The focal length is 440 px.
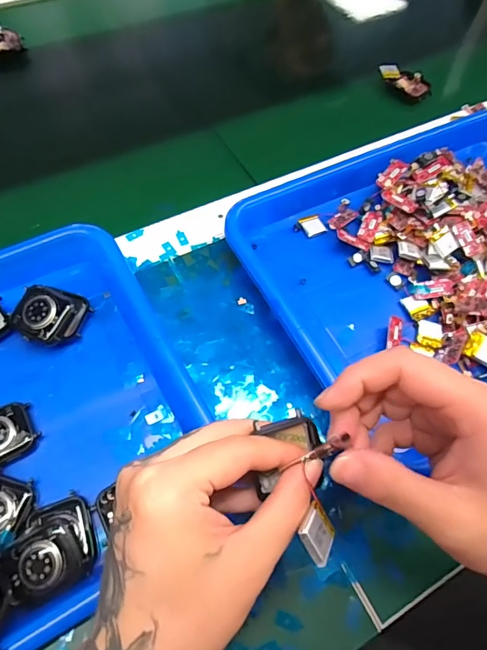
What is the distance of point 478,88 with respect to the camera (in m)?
1.086

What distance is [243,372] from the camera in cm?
32.6

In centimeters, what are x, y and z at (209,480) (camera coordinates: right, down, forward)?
(-1.4, 6.5, 18.2)

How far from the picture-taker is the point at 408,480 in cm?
19.5

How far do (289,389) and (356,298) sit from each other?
0.313ft

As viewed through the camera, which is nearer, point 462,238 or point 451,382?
point 451,382

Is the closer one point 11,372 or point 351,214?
point 11,372

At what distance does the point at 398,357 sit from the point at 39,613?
236 mm

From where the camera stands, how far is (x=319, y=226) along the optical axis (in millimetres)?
380

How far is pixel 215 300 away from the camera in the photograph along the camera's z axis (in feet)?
1.164

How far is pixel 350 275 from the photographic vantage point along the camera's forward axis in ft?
1.190

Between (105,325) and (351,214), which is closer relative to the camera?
(105,325)

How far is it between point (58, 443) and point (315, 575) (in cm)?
18.7

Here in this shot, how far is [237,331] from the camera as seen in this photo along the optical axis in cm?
34.4

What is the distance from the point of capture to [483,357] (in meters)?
0.324

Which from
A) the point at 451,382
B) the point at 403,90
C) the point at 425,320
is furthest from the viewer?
the point at 403,90

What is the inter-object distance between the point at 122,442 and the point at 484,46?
4.343ft

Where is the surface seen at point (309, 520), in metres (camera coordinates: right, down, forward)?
(0.030, 0.088, 0.196)

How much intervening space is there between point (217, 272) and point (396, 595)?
0.857ft

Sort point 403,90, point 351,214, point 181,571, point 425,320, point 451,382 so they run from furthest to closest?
point 403,90
point 351,214
point 425,320
point 451,382
point 181,571

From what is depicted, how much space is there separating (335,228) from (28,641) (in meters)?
0.346

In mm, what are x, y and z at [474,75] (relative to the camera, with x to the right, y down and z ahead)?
(576, -621, 1082)

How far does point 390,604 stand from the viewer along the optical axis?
267 mm
